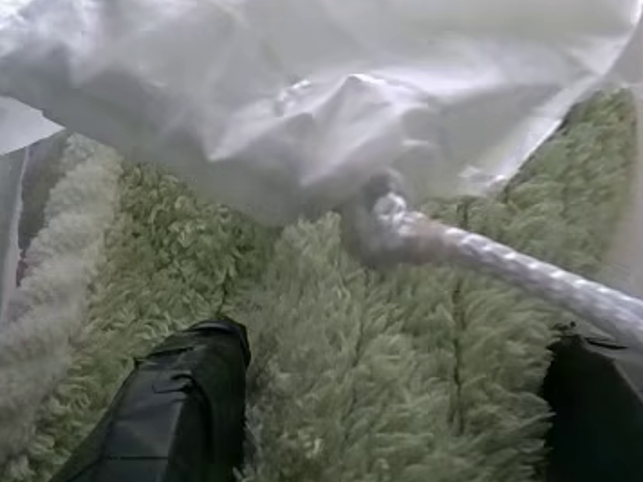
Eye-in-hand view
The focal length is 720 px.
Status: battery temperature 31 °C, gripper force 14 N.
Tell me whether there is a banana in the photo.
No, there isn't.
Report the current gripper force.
14 N
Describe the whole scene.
A crumpled, whitish translucent sheet, like plastic, covers the top of the view, with a white braided cord running from near its lower edge to the right. Below it is a fluffy, pale green material with a shaggy texture. Black gripper fingers reach in from the bottom left and the lower right.
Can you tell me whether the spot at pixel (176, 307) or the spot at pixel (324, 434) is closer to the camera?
The spot at pixel (324, 434)
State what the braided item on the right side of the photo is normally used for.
Tying or pulling things
